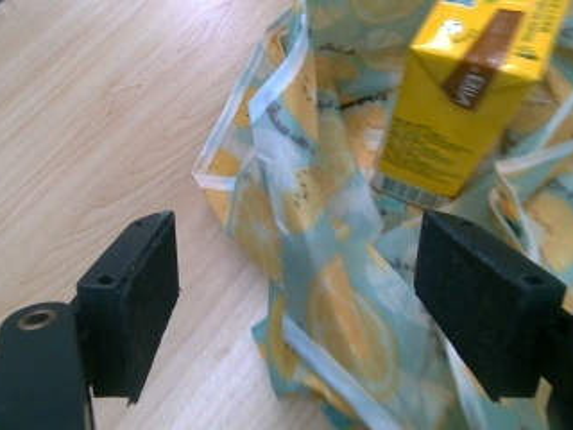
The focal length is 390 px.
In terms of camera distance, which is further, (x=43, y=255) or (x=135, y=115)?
(x=135, y=115)

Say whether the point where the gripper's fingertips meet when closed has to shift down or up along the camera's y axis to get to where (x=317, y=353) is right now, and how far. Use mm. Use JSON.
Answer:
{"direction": "down", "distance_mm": 53}

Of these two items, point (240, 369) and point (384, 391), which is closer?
point (384, 391)

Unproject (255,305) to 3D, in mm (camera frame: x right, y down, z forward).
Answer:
(-17, 49, 208)

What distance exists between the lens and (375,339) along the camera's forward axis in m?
0.161

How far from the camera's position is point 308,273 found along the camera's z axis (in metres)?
0.161

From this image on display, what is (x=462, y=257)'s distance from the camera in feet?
0.286

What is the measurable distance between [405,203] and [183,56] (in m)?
0.190

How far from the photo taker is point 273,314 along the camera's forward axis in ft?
0.651

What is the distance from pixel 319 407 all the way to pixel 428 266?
0.118 m

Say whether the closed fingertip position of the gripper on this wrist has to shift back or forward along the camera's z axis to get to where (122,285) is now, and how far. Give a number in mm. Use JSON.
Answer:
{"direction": "back", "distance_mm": 45}

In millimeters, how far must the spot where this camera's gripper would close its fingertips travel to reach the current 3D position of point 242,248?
95

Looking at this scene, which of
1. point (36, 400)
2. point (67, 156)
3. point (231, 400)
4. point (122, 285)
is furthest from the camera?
point (67, 156)

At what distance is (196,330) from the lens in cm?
20.5

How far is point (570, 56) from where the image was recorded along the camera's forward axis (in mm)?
225

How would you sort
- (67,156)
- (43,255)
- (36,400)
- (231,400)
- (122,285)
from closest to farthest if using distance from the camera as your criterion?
(36,400) → (122,285) → (231,400) → (43,255) → (67,156)

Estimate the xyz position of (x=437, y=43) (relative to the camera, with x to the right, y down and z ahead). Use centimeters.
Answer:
(4.9, -5.6, 13.0)

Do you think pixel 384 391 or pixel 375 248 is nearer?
pixel 384 391

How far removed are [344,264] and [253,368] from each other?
0.248 ft

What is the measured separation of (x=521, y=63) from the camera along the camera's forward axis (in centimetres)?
12.4

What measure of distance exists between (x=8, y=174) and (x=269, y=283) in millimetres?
201

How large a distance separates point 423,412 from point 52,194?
0.801ft

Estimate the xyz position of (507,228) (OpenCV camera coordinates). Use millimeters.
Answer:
(105, 6, 193)

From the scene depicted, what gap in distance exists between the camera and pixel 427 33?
0.433 feet

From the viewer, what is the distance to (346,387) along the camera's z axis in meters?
0.158

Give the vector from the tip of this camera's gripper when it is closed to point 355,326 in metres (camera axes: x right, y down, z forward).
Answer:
(0.026, 0.039, 0.046)

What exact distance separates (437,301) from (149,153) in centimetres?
20.8
